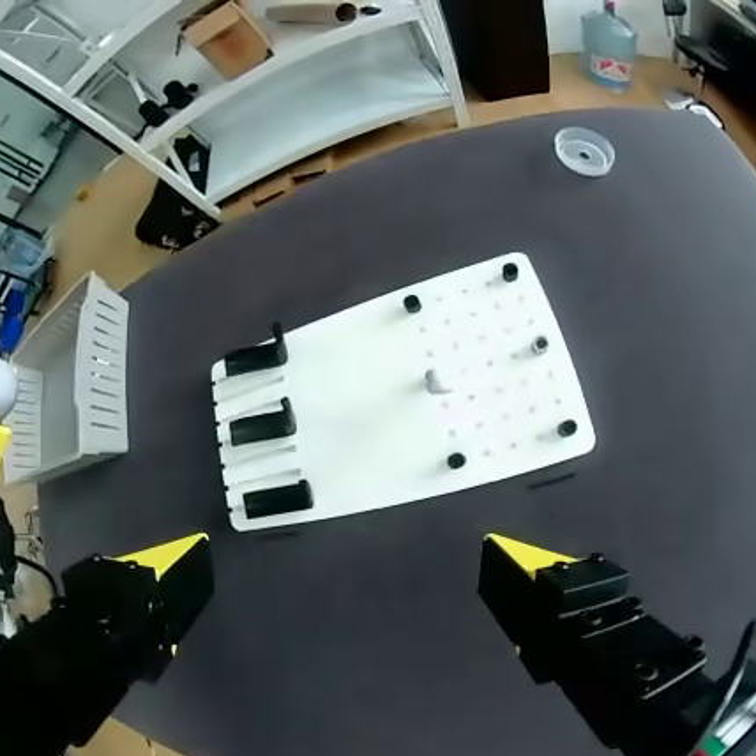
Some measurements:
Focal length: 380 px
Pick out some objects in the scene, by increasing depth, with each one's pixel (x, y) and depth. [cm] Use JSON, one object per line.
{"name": "white plastic board", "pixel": [467, 377], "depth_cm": 25.8}
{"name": "white plastic basket", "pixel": [69, 414], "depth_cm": 46.3}
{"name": "white metal shelf", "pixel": [283, 122], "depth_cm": 124.4}
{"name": "black bag", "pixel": [168, 221], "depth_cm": 138.1}

